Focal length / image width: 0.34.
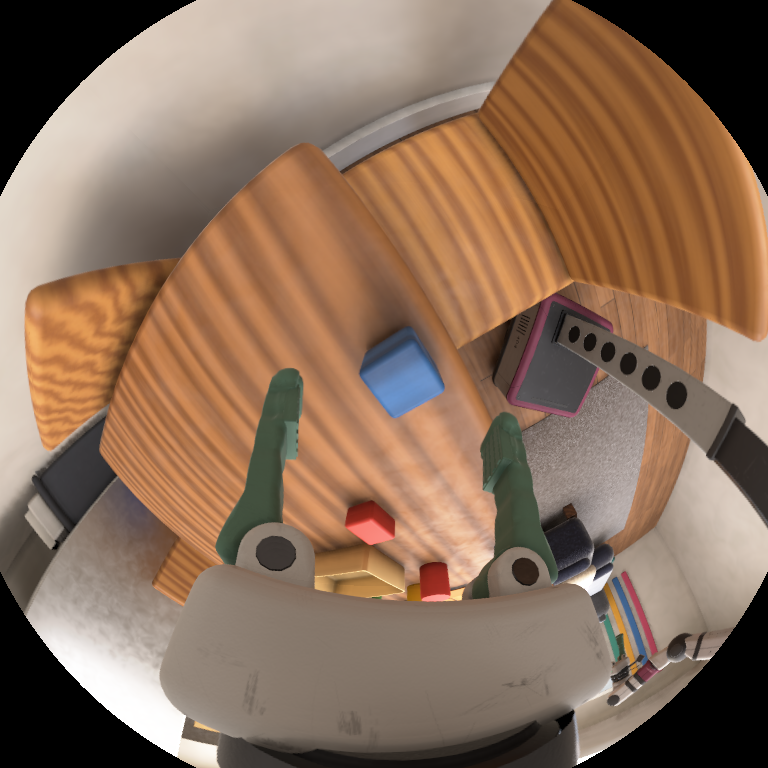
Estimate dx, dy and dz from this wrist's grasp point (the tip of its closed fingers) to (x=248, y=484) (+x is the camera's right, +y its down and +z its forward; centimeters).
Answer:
(-4.7, 1.3, -7.2)

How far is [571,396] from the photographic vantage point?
81.2 cm

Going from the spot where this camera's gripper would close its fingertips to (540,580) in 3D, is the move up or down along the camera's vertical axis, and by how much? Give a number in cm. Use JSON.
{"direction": "down", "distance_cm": 3.7}

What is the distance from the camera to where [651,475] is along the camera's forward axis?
1.401 m

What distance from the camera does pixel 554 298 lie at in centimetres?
66.7

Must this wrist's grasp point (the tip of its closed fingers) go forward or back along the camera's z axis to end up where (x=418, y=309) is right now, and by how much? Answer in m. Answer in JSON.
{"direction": "forward", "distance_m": 0.080}

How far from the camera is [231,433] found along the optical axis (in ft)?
0.925

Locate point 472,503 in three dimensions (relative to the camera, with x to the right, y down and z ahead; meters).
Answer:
(0.123, 0.167, 0.319)

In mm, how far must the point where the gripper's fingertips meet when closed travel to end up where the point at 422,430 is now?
139

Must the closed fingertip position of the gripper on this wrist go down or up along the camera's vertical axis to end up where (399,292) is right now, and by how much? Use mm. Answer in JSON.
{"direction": "up", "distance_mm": 93}

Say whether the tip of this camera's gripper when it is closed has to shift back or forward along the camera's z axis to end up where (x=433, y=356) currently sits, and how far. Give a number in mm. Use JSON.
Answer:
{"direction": "forward", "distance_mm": 96}

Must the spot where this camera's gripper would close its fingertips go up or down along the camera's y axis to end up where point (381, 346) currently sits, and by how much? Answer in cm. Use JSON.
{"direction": "up", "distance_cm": 4.6}

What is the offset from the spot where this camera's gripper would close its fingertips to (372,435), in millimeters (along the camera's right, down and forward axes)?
(-20, 39, 136)

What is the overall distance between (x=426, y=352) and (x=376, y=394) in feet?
0.171

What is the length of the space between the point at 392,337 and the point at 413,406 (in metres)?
0.060

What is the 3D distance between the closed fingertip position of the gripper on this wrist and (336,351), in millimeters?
119

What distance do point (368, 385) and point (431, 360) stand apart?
55 millimetres

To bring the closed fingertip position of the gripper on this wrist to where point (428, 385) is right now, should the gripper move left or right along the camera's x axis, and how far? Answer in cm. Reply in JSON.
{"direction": "right", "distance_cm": 2.5}

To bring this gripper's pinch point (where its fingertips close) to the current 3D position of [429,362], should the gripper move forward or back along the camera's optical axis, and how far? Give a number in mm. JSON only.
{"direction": "forward", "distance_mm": 49}

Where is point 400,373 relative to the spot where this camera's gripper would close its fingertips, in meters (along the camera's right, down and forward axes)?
(0.004, -0.023, 0.050)
